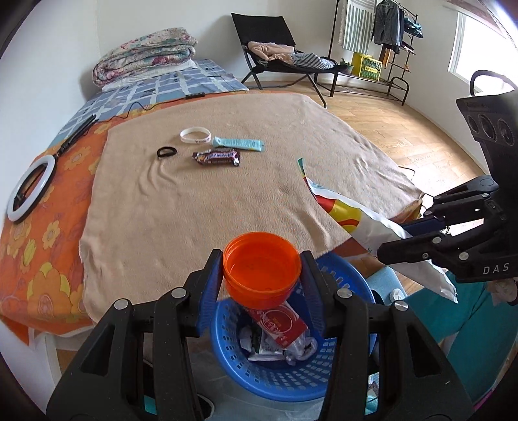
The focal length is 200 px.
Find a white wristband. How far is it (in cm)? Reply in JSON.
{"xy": [196, 135], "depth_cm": 40.1}
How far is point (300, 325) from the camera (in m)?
0.38
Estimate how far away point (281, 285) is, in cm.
11.0
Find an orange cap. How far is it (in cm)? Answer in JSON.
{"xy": [261, 269], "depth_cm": 12.0}
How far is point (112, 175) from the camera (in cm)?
30.9
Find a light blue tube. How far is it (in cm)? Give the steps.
Location: (240, 143)
Endpoints: (212, 141), (264, 146)
Apparent span = √((264 − 212)² + (146 − 141)²) = 52 px
Actual span ≈ 10.2 cm
Distance = focal length × actual span / apparent span = 200 × 10.2 / 52 = 39.2 cm
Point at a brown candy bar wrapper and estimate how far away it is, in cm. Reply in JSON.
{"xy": [217, 158], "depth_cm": 33.2}
